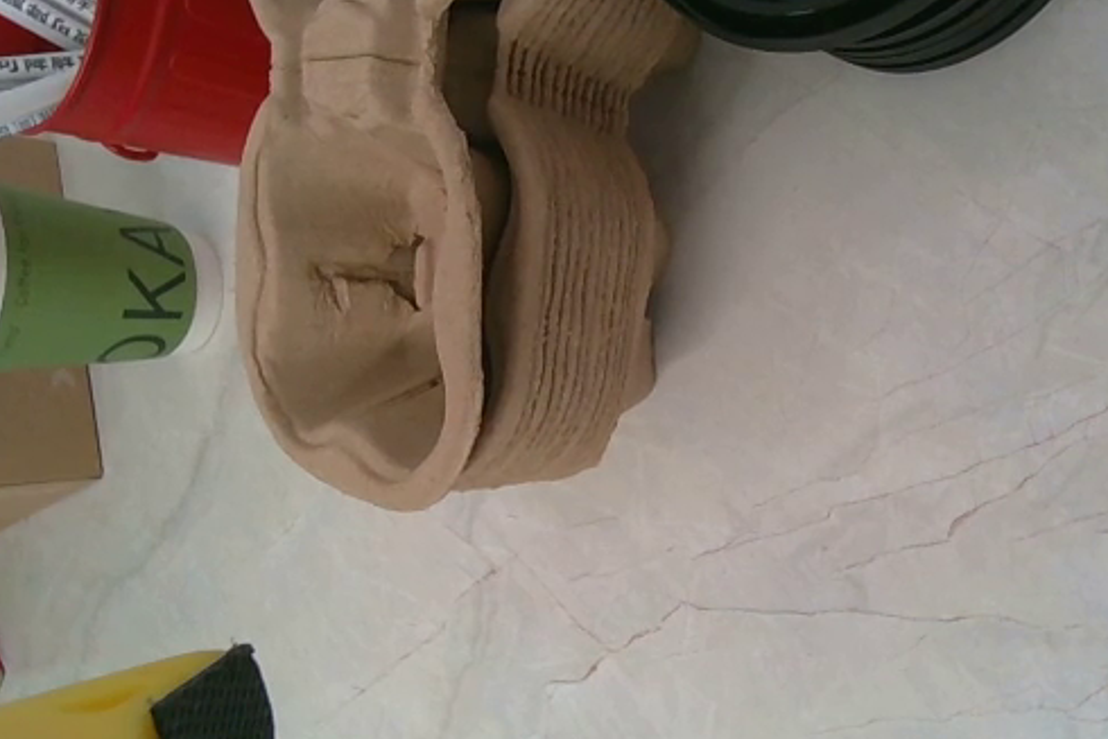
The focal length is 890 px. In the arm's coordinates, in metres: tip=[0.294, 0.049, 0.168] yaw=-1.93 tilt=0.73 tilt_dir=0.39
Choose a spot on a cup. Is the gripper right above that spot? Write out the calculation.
Cup: at (82, 285)
Spot straight below the gripper: (1022, 519)
Offset right in the image ~ -0.354 m
Offset up in the image ~ 0.082 m
Image right, in the arm's axes = (cos(yaw), sin(yaw)) = (cos(-1.93), sin(-1.93)) = (-0.352, -0.936)
Image up, in the arm's axes = (-sin(yaw), cos(yaw)) = (0.936, -0.352)
Move = offset right * image right + offset up * image up = -0.354 * (-0.352, -0.936) + 0.082 * (0.936, -0.352) = (0.201, 0.302) m
New position = tip + move = (0.294, 0.049) + (0.201, 0.302) = (0.495, 0.351) m
Length of the move = sqrt(0.201**2 + 0.302**2) = 0.363 m
Lined up (within 0.02 m)? 0.363 >= 0.02, so no
